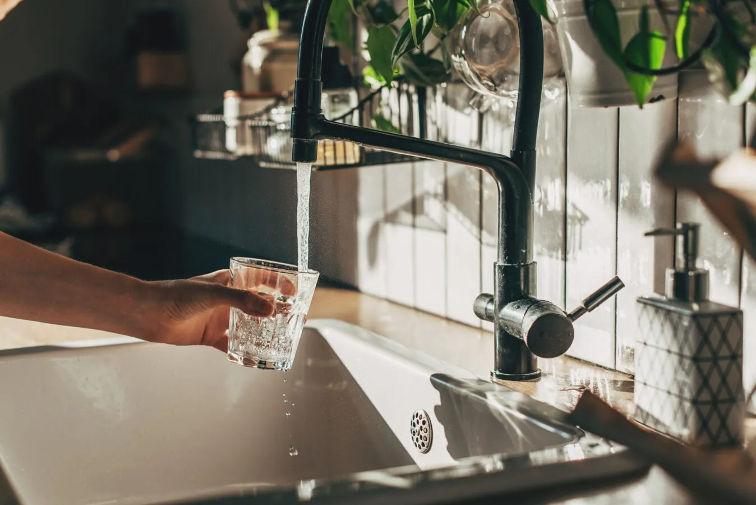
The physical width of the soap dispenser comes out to eight centimetres.
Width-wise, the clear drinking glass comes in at seven centimetres.
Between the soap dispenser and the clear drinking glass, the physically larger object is the soap dispenser.
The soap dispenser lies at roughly ninety-seven centimetres from the camera.
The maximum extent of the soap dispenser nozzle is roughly six centimetres.
